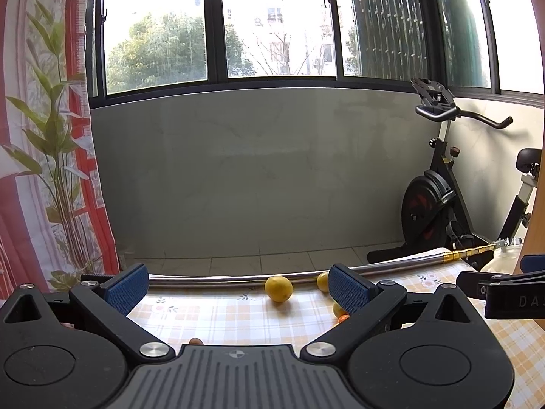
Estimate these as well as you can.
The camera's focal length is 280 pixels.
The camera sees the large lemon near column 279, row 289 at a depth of 56.1 cm.
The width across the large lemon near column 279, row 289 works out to 6.0 cm.
